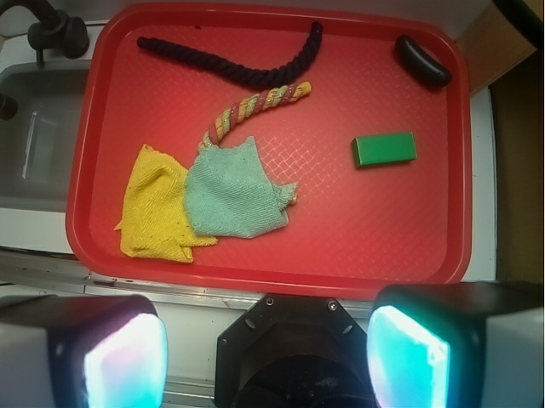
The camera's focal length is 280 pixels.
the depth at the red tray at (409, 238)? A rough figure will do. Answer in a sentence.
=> The red tray at (409, 238) appears at a camera distance of 29 centimeters.
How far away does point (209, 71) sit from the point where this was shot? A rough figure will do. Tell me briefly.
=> The photo places point (209, 71) at a depth of 31 centimeters.
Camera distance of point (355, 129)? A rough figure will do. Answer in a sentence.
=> Relative to the camera, point (355, 129) sits at a depth of 30 centimeters.
